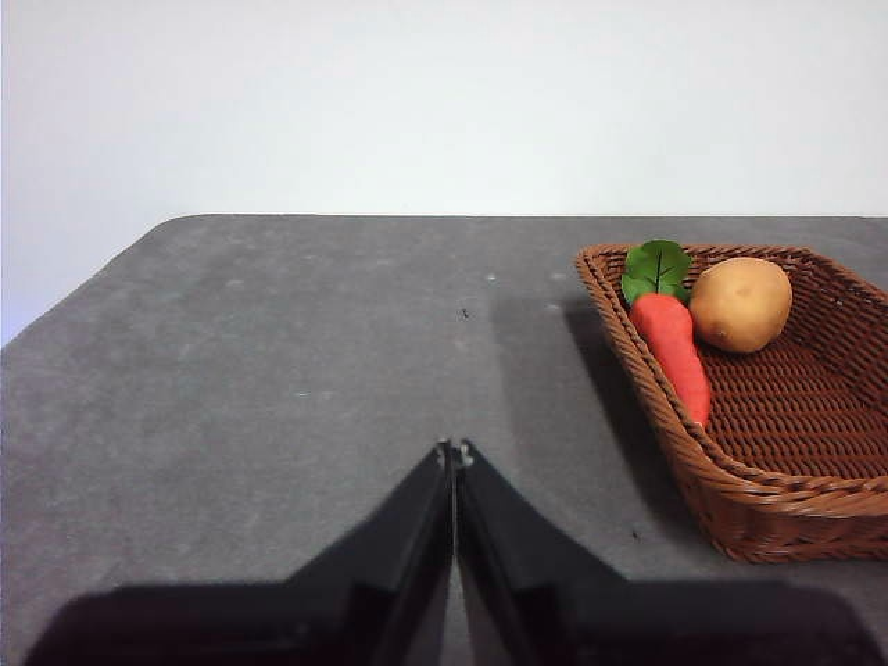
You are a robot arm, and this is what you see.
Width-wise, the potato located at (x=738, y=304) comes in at 6.6 cm.
